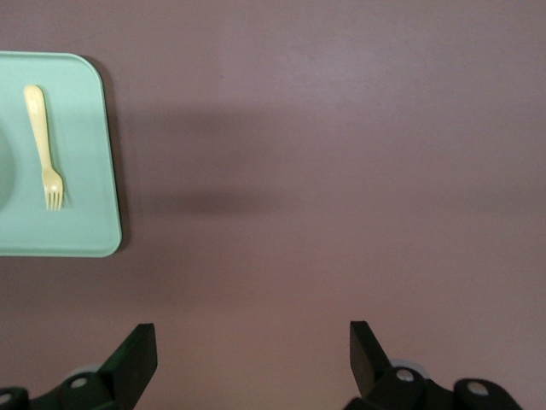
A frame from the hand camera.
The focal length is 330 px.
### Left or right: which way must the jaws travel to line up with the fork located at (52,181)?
Left, I think.

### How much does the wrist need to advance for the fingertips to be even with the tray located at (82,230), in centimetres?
30.4 centimetres.

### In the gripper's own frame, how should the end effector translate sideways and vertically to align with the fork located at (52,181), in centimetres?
Move the gripper 28.4 centimetres to the left and 6.1 centimetres up.

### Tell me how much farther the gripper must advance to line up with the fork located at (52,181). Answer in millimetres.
Approx. 285 millimetres.

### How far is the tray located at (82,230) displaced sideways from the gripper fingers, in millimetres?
Best guess: 259 millimetres to the left.

